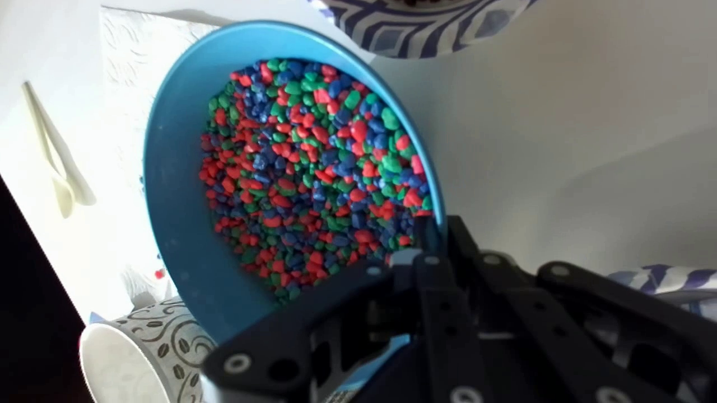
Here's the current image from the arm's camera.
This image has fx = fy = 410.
(1) The surface at (550, 349) vs the surface at (221, 95), which is nearer the lens? Reply in plain English.
Solution: Looks like the surface at (550, 349).
(2) The surface at (205, 328) vs the surface at (682, 366), which is nearer the lens? Reply in plain English.
Solution: Looks like the surface at (682, 366).
(3) The surface at (486, 19) vs the surface at (272, 113), which is nearer the lens? Reply in plain English.
Solution: Looks like the surface at (486, 19).
(4) How much distance separates the camera from the surface at (625, 177)? Reply in plain English.
Solution: 19.1 centimetres or so.
(5) If you stretched a string from the surface at (486, 19) straight to the surface at (625, 177), how long would it be? Reply in plain English.
Solution: 9.8 centimetres or so.
(6) If you stretched a string from the surface at (205, 328) straight to the surface at (221, 95), how long would it be? Reply in plain English.
Solution: ~13.3 centimetres
(7) how far away is the surface at (550, 349) from the surface at (272, 113)
Reply in plain English.
Solution: roughly 17.4 centimetres
